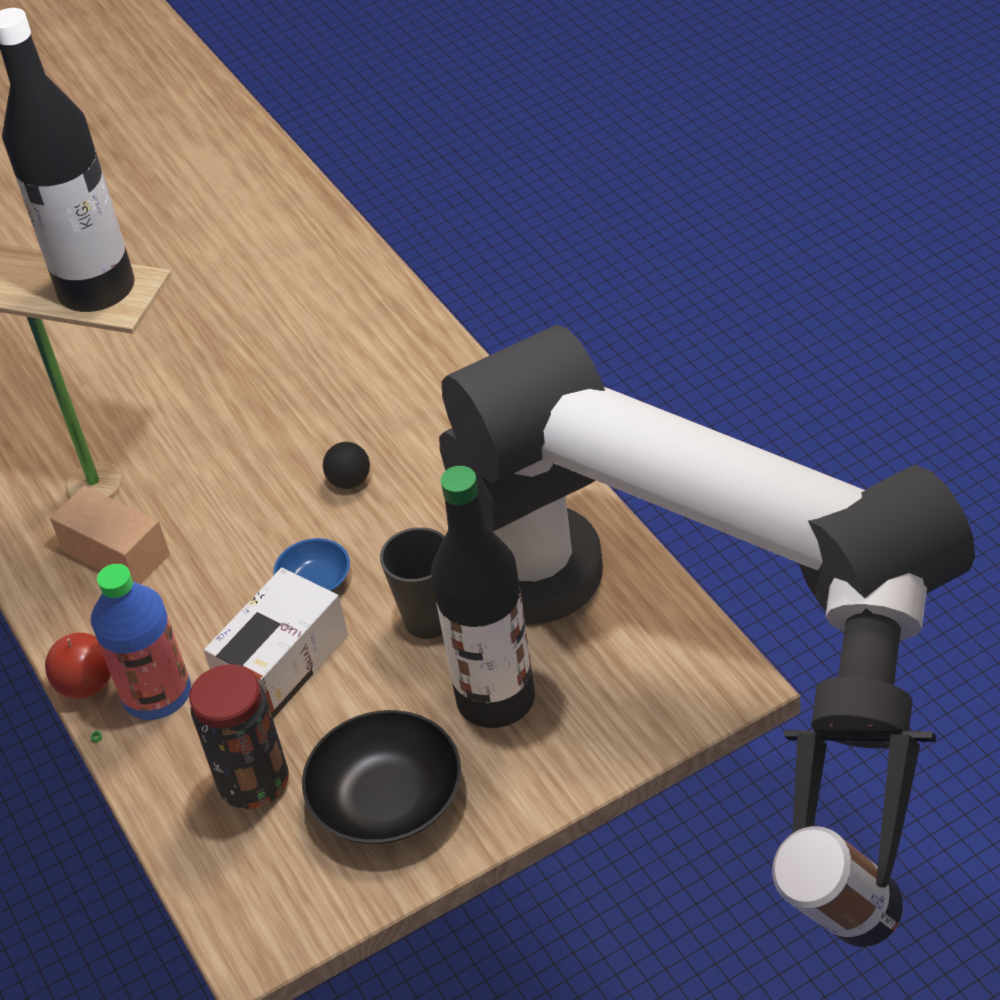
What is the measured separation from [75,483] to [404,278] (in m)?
0.461

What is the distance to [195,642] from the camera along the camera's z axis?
1.993 meters

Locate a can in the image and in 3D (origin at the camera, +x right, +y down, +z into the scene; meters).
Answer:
[836, 887], at (0.260, 0.299, 1.546)

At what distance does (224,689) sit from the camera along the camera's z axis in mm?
1768

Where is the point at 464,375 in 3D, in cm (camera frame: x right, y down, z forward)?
(-3.1, -10.9, 175.9)

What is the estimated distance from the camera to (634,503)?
300.0 cm

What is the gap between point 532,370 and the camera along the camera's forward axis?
1.755 metres

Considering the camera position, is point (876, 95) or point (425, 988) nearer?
point (425, 988)

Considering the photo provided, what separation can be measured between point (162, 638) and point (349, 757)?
207mm

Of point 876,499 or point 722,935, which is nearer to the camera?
point 876,499

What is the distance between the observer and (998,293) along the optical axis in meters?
3.232

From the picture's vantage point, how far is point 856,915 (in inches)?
62.28

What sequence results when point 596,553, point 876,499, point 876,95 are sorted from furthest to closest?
point 876,95
point 596,553
point 876,499

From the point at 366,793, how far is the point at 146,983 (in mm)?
829

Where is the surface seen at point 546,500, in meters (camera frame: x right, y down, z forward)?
(0.043, 0.000, 1.867)

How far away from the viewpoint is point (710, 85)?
3.696 m

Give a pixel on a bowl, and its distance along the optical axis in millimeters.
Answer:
(316, 562), 2043 millimeters

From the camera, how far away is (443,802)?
5.934 feet

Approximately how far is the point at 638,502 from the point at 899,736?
1.390 metres
